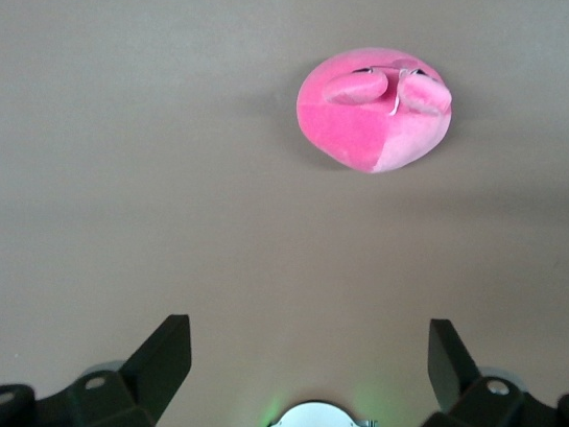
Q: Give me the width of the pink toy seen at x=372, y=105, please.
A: 166 mm, roughly.
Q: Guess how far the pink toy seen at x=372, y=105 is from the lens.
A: Close to 404 mm.
